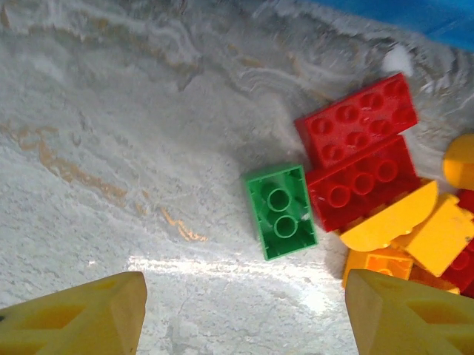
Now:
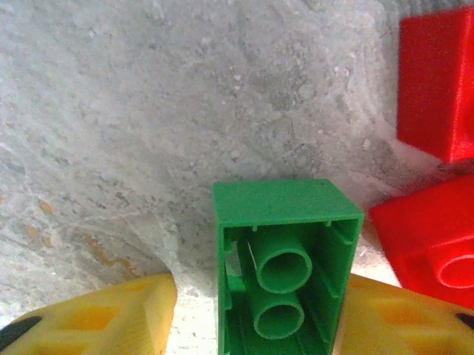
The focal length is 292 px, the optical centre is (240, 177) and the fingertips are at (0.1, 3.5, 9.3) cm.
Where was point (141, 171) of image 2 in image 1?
[187, 173]
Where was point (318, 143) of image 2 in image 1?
[265, 153]
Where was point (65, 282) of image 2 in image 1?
[151, 235]
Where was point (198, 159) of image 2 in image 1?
[212, 166]
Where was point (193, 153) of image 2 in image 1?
[210, 163]
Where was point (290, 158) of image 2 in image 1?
[254, 162]
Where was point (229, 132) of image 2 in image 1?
[224, 153]
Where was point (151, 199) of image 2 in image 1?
[192, 186]
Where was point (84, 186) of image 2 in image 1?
[162, 182]
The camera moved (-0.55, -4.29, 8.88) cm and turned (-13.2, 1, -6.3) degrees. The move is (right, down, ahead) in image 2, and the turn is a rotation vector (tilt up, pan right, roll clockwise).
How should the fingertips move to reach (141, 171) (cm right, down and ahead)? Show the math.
Same point in image 1: (187, 173)
Lens distortion: small
Without the rotation = (187, 173) rotated by (13.2, -1, 6.3) degrees = (184, 98)
Parallax in y = 98 - 171 = -73 px
Pixels from centre = 98 - 177 = -79 px
Depth = (focal length * move down - pixels from centre * move ahead) / parallax = (292 * (-4.29) - (-79) * 8.88) / (-73) = (-1252.68 - (-701.52)) / (-73) = -551.16 / (-73) = 7.6 cm
Right of the camera = (x - centre x) * depth / focal length = (141 - 240) * 7.6 / 292 = -2.6 cm
Down from the camera = (y - centre y) * depth / focal length = (171 - 177) * 7.6 / 292 = -0.2 cm
Offset = (right, down, depth) - fingertips = (-2.6, -0.2, 7.6) - (0.1, 3.5, 9.3) = (-2.7, -3.7, -1.7) cm
Between the fingers? no
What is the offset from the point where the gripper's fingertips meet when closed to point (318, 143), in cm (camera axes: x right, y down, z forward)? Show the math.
Same point in image 1: (265, 153)
Lens distortion: small
Without the rotation = (265, 153) rotated by (13.2, -1, 6.3) degrees = (267, 86)
Parallax in y = 86 - 143 = -57 px
Pixels from centre = 86 - 177 = -91 px
Depth = (focal length * move down - pixels from centre * move ahead) / parallax = (292 * (-4.29) - (-91) * 8.88) / (-57) = (-1252.68 - (-808.08)) / (-57) = -444.6 / (-57) = 7.8 cm
Right of the camera = (x - centre x) * depth / focal length = (318 - 240) * 7.8 / 292 = 2.1 cm
Down from the camera = (y - centre y) * depth / focal length = (143 - 177) * 7.8 / 292 = -0.9 cm
Offset = (right, down, depth) - fingertips = (2.1, -0.9, 7.8) - (0.1, 3.5, 9.3) = (2.0, -4.4, -1.5) cm
Between the fingers? no
